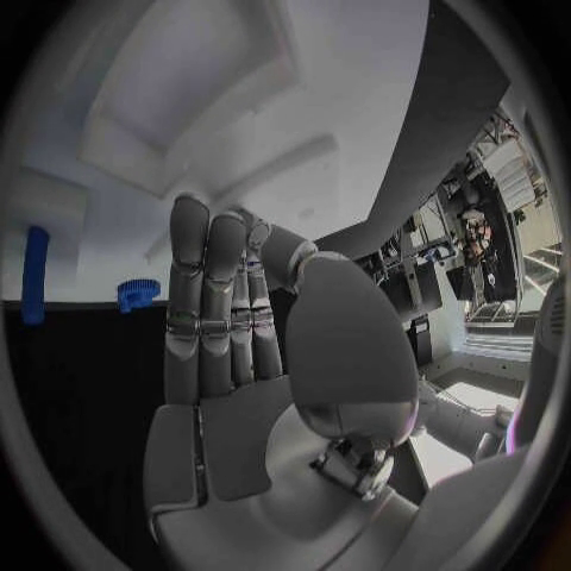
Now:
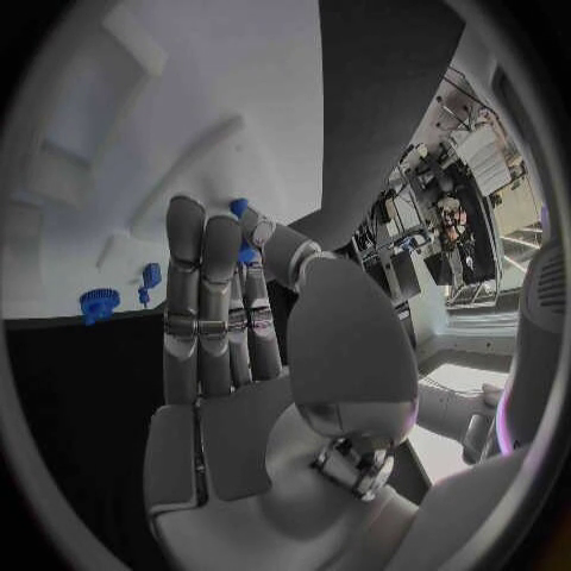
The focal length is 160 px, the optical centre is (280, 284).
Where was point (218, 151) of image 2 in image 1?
[305, 161]
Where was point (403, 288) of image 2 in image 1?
[425, 300]
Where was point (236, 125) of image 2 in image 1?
[328, 140]
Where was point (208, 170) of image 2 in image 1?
[291, 178]
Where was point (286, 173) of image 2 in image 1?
[351, 188]
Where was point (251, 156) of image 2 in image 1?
[330, 170]
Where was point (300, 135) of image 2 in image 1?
[373, 157]
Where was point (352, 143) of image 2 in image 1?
[408, 166]
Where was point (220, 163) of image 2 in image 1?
[303, 173]
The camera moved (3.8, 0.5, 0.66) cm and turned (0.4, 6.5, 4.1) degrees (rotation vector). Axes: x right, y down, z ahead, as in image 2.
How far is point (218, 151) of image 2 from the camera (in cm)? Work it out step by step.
In image 1: (305, 161)
Lens distortion: too large to triangulate
Depth by eye ~ 7.8 cm
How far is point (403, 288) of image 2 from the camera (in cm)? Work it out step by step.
In image 1: (425, 300)
Lens distortion: too large to triangulate
Depth by eye ~ 104.6 cm
